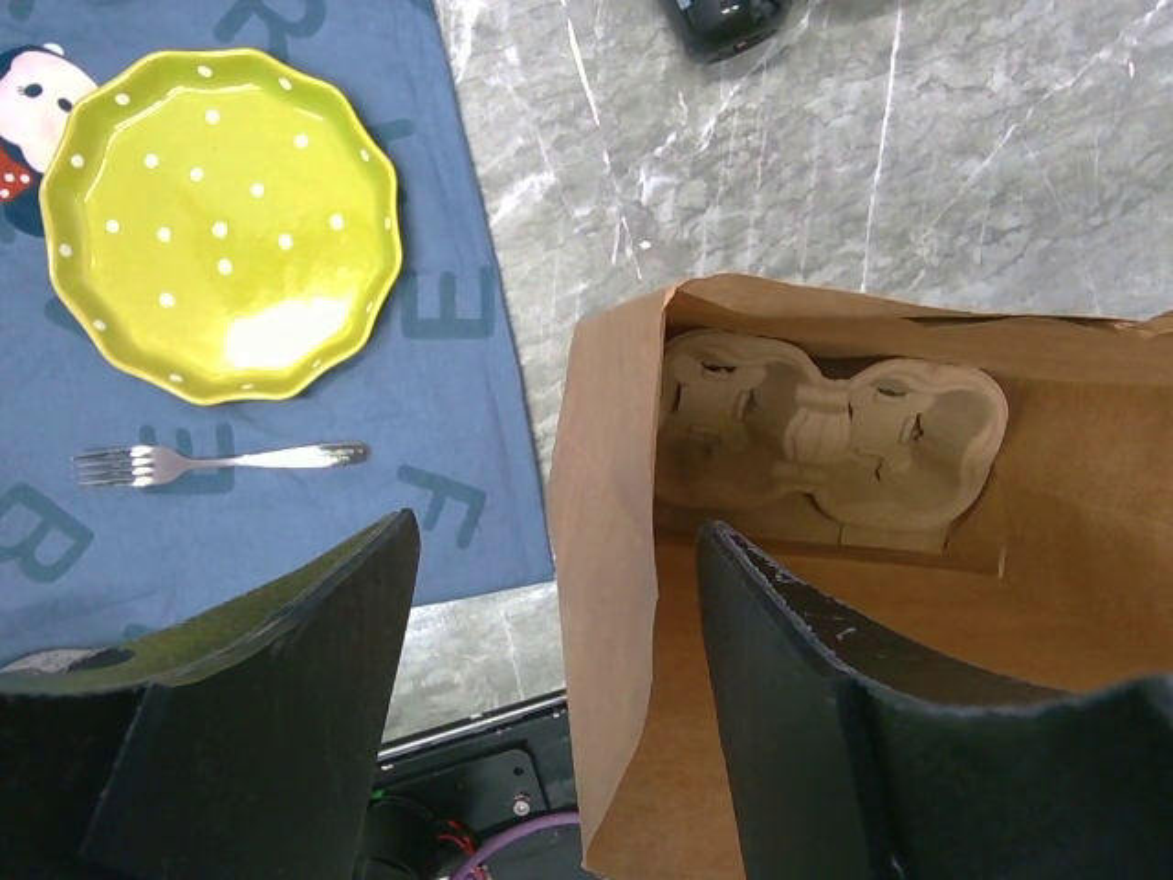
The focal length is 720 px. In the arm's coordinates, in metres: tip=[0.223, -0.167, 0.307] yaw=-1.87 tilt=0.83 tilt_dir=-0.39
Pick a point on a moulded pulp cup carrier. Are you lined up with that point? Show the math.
Moulded pulp cup carrier: at (834, 431)
Going straight down, the gripper lands at: (528, 444)
Error right in the image ≈ 0.174 m
Error up in the image ≈ 0.012 m
Image right, in the arm's axes = (cos(yaw), sin(yaw)) = (cos(-1.87), sin(-1.87)) = (-0.295, -0.956)
Image up, in the arm's axes = (-sin(yaw), cos(yaw)) = (0.956, -0.295)
Move = error right · image right + error up · image up = 0.174 · (-0.295, -0.956) + 0.012 · (0.956, -0.295) = (-0.040, -0.170) m
New position = tip + move = (0.223, -0.167) + (-0.040, -0.170) = (0.183, -0.337) m
Distance to move = √((-0.040)² + (-0.170)²) = 0.175 m
Lined up (within 0.02 m)? 0.175 ≥ 0.02, so no
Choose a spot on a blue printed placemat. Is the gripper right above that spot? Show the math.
Blue printed placemat: at (460, 367)
Going straight down, the gripper lands at: (528, 444)
Error right in the image ≈ -0.040 m
Error up in the image ≈ 0.046 m
Image right, in the arm's axes = (cos(yaw), sin(yaw)) = (cos(-1.87), sin(-1.87)) = (-0.295, -0.956)
Image up, in the arm's axes = (-sin(yaw), cos(yaw)) = (0.956, -0.295)
Move = error right · image right + error up · image up = -0.040 · (-0.295, -0.956) + 0.046 · (0.956, -0.295) = (0.056, 0.025) m
New position = tip + move = (0.223, -0.167) + (0.056, 0.025) = (0.279, -0.142) m
Distance to move = √(0.056² + 0.025²) = 0.061 m
Lined up (within 0.02 m)? 0.061 ≥ 0.02, so no
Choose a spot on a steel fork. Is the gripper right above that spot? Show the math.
Steel fork: at (222, 461)
Going straight down, the gripper lands at: (528, 444)
Error right in the image ≈ -0.182 m
Error up in the image ≈ -0.011 m
Image right, in the arm's axes = (cos(yaw), sin(yaw)) = (cos(-1.87), sin(-1.87)) = (-0.295, -0.956)
Image up, in the arm's axes = (-sin(yaw), cos(yaw)) = (0.956, -0.295)
Move = error right · image right + error up · image up = -0.182 · (-0.295, -0.956) + (-0.011) · (0.956, -0.295) = (0.043, 0.177) m
New position = tip + move = (0.223, -0.167) + (0.043, 0.177) = (0.266, 0.010) m
Distance to move = √(0.043² + 0.177²) = 0.182 m
Lined up (within 0.02 m)? 0.182 ≥ 0.02, so no
